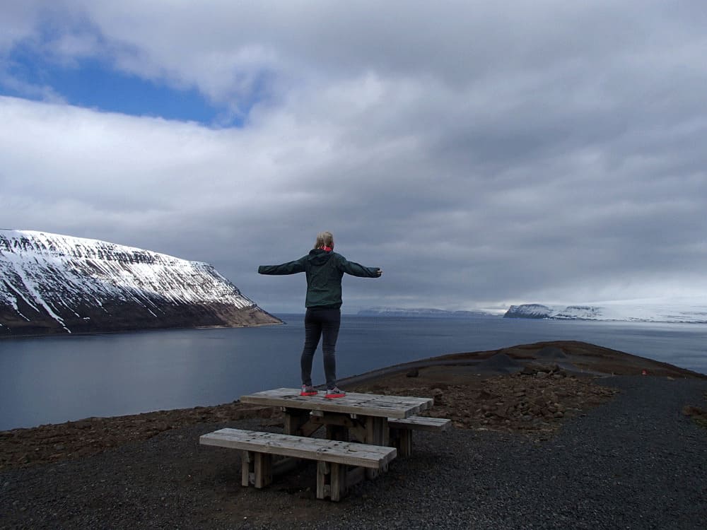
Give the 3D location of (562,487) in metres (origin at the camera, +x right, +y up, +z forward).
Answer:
(2.65, -2.83, 6.61)

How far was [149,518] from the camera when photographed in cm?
574

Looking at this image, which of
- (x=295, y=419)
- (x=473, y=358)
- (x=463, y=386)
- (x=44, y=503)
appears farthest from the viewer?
(x=473, y=358)

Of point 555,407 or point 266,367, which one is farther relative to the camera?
point 266,367

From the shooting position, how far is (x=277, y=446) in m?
6.34

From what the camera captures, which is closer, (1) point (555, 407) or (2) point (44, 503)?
(2) point (44, 503)

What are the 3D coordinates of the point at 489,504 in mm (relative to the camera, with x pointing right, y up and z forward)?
(1554, -2741, 5941)

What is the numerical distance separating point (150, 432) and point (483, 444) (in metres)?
6.46

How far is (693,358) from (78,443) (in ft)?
262

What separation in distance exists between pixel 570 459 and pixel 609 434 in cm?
229

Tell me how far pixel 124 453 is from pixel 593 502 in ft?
23.5

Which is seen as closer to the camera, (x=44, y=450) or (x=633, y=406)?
(x=44, y=450)

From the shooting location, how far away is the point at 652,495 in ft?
21.0

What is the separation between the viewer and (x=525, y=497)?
623cm

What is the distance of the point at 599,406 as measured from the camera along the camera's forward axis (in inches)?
498

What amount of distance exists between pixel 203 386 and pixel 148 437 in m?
34.3

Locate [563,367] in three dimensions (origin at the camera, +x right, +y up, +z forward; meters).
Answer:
(10.39, -5.10, 25.78)

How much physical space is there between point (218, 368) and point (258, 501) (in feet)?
179

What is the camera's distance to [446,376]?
923 inches

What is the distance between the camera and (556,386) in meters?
15.7

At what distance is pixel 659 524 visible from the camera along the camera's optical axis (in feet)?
18.0

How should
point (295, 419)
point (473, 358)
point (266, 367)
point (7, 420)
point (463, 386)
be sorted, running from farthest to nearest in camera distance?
point (266, 367)
point (473, 358)
point (7, 420)
point (463, 386)
point (295, 419)

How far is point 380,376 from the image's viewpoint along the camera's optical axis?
32281mm
